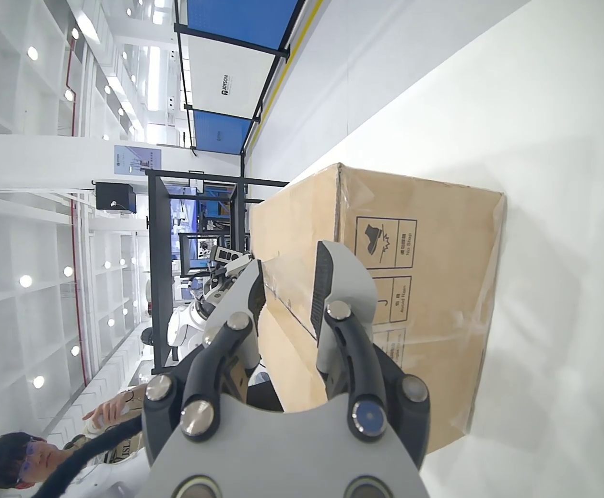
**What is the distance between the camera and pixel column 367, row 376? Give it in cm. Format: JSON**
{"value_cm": 6.4}

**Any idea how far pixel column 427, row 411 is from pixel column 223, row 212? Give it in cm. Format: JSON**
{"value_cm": 387.9}

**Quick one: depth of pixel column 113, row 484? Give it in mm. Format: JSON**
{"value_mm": 408}

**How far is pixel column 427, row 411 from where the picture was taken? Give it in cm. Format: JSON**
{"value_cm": 6.1}

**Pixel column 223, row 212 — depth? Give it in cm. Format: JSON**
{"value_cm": 366.1}

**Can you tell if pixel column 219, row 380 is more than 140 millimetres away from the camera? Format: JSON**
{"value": false}

